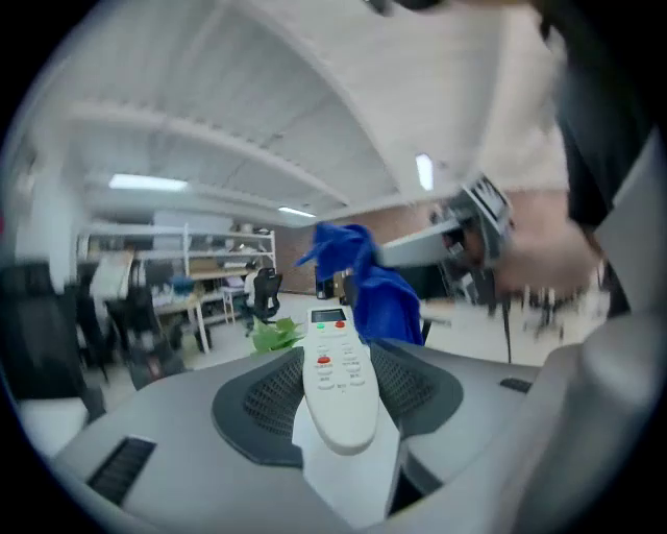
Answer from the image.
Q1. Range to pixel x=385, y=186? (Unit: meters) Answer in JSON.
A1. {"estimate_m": 3.68}

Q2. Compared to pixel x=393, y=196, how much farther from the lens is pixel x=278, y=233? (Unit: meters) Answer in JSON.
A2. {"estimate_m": 1.94}

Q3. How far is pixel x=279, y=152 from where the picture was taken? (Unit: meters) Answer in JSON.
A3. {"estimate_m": 2.13}

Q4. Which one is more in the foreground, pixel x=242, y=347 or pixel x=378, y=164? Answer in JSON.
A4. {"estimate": "pixel x=242, y=347"}

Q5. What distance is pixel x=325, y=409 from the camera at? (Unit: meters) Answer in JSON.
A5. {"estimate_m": 0.06}

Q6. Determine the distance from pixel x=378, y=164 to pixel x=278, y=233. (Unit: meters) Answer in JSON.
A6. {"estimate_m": 4.49}

